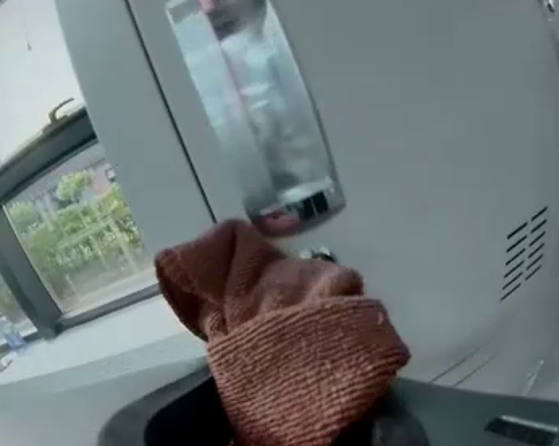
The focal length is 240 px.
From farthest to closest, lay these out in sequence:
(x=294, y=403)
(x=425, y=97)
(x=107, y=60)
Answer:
1. (x=425, y=97)
2. (x=107, y=60)
3. (x=294, y=403)

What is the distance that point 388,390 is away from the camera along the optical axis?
65 millimetres

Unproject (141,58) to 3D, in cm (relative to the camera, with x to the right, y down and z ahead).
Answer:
(-6.0, -7.6, 8.9)

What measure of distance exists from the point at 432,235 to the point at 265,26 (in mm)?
138

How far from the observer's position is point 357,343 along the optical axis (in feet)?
0.22

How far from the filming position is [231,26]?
3.44 inches

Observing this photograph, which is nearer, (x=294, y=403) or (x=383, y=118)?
(x=294, y=403)

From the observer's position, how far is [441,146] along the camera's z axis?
0.398ft

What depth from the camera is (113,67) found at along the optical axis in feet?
0.29

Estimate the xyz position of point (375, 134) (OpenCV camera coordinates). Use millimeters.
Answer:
(45, -41, 110)

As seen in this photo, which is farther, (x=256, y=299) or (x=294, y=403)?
(x=256, y=299)

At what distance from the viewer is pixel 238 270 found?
9.8 centimetres

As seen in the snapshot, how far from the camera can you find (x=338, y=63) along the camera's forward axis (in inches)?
3.85

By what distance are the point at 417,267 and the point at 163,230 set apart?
0.475ft

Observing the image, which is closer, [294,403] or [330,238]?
[294,403]

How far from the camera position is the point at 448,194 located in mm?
130

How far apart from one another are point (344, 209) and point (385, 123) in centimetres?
4.5

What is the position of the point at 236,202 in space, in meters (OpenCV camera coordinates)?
(-0.020, -0.009, 0.111)

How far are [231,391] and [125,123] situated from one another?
120 mm

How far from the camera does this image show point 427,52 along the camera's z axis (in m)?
0.11

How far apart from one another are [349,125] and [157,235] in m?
0.10

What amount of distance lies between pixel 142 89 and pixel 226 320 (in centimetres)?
10.8

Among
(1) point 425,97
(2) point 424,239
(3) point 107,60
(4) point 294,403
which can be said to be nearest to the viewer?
(4) point 294,403
